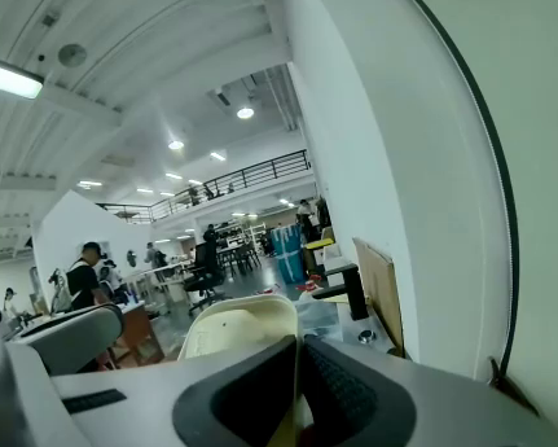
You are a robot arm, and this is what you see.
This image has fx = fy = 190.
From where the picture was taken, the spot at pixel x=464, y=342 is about 10.3 inches away.
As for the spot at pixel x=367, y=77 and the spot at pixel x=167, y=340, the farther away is the spot at pixel x=167, y=340.
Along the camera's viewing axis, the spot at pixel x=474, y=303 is 10.2 inches out.
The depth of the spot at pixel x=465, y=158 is 10.3 inches.
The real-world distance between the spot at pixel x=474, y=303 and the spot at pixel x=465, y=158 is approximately 11.5 inches.
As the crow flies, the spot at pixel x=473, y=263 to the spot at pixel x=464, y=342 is 7.2 inches.
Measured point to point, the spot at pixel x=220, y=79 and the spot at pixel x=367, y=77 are 75.6 inches apart.
